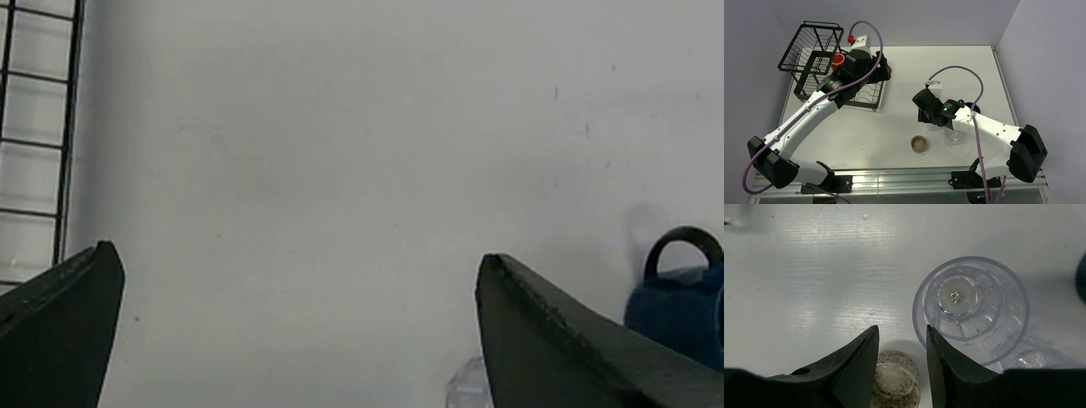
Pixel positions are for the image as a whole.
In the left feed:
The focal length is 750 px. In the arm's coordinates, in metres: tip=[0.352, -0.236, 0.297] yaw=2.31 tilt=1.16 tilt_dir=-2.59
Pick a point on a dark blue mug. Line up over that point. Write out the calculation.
Dark blue mug: at (713, 307)
Where the gripper would land: (106, 323)
Gap right in the picture ≈ 0.345 m
Gap up in the picture ≈ 0.017 m
Picture right, in the arm's axes = (cos(yaw), sin(yaw)) = (cos(2.31), sin(2.31)) = (-0.674, 0.739)
Picture up, in the arm's axes = (-sin(yaw), cos(yaw)) = (-0.739, -0.674)
Move = gap right · picture right + gap up · picture up = 0.345 · (-0.674, 0.739) + 0.017 · (-0.739, -0.674) = (-0.245, 0.243) m
Target = tip + move = (0.352, -0.236) + (-0.245, 0.243) = (0.107, 0.007) m
Length of the move = √((-0.245)² + 0.243²) = 0.345 m
Lined up before the move (within 0.02 m)? 0.345 ≥ 0.02, so no
